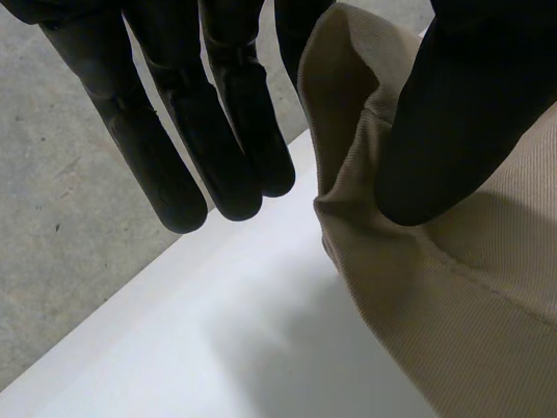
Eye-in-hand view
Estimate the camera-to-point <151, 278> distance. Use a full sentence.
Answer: The distance between the lens and point <151, 278> is 457 mm.
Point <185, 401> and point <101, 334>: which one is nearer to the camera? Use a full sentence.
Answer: Comparing point <185, 401> and point <101, 334>, the smaller distance from the camera belongs to point <185, 401>.
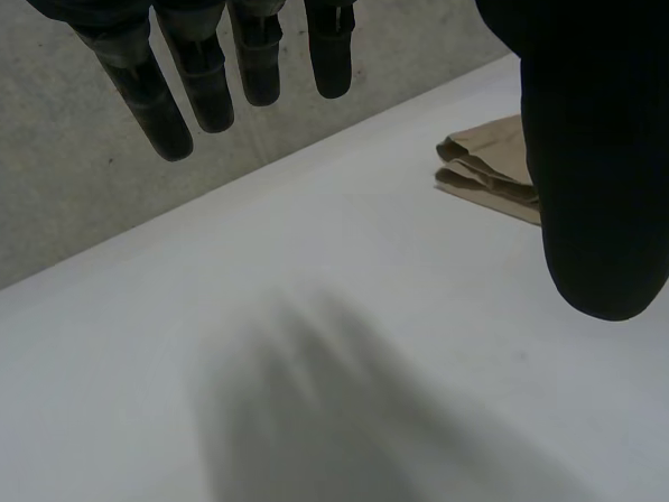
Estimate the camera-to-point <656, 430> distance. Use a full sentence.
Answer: The distance between the lens and point <656, 430> is 201 mm.
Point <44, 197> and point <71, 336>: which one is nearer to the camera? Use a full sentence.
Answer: Comparing point <44, 197> and point <71, 336>, the smaller distance from the camera belongs to point <71, 336>.
